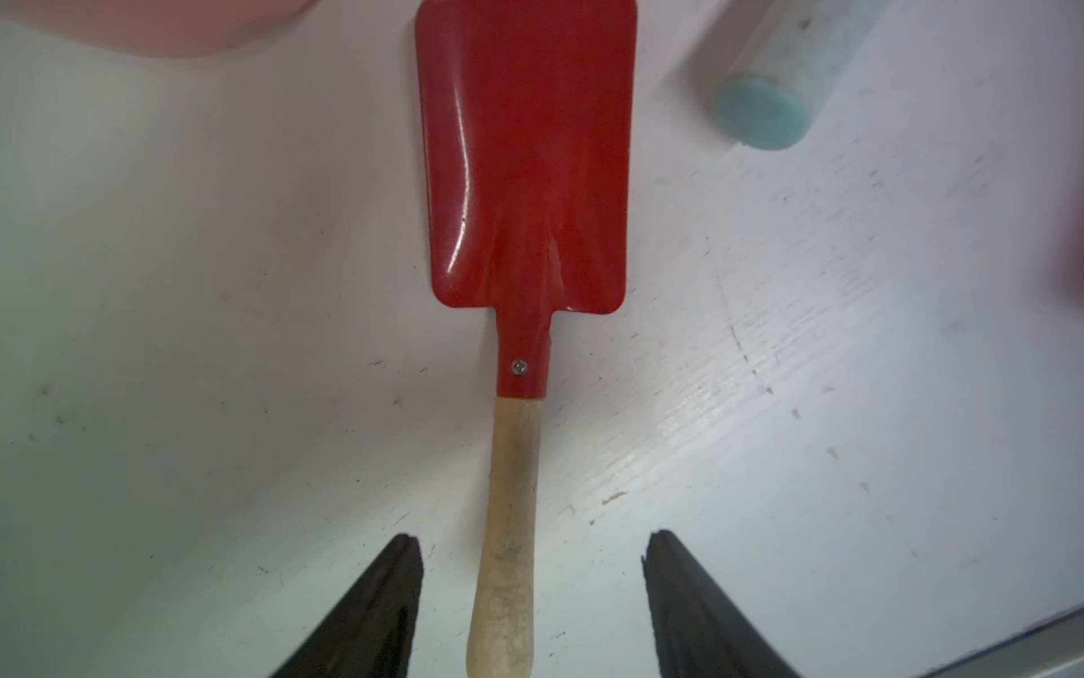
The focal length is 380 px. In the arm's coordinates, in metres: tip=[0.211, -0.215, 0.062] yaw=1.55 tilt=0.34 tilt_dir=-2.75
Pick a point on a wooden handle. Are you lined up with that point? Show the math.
Wooden handle: at (510, 499)
Spot straight below the gripper: (555, 450)
Gap right in the picture ≈ -0.013 m
Gap up in the picture ≈ -0.005 m
Picture right, in the arm's axes = (cos(yaw), sin(yaw)) = (cos(1.55), sin(1.55)) = (0.021, 1.000)
Picture up, in the arm's axes = (-sin(yaw), cos(yaw)) = (-1.000, 0.021)
Move = gap right × picture right + gap up × picture up = -0.013 × (0.021, 1.000) + (-0.005) × (-1.000, 0.021) = (0.005, -0.013) m
Goal = tip + move = (0.211, -0.215) + (0.005, -0.013) = (0.216, -0.228) m
Distance to move = √(0.005² + (-0.013)²) = 0.014 m
Lined up (within 0.02 m)? 0.014 < 0.02, so yes
